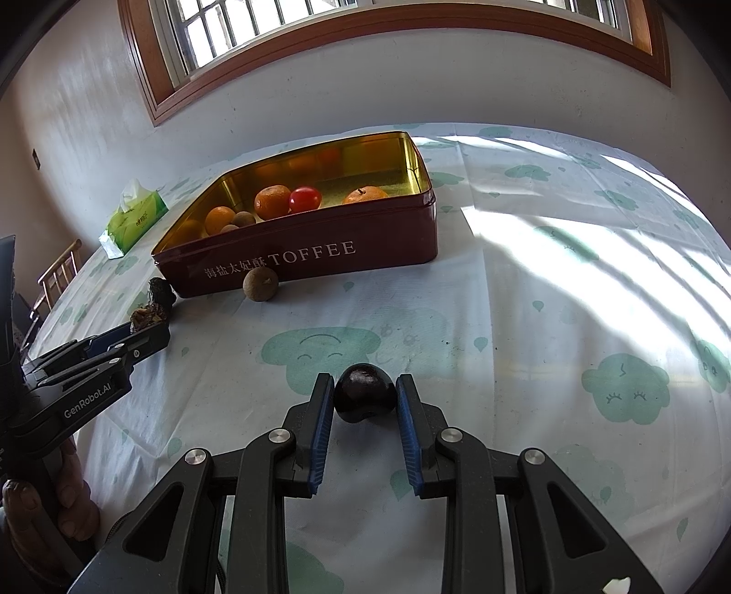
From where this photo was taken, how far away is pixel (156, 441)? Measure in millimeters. I'd estimate 127 millimetres.
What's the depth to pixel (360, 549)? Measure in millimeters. It's 84 millimetres away.
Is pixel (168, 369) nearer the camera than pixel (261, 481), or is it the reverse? Pixel (261, 481) is closest.
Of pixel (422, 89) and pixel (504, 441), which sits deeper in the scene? Pixel (422, 89).
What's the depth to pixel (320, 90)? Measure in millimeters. 513 millimetres from the camera.
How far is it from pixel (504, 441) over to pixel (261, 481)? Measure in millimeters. Somewhere around 99 millimetres.
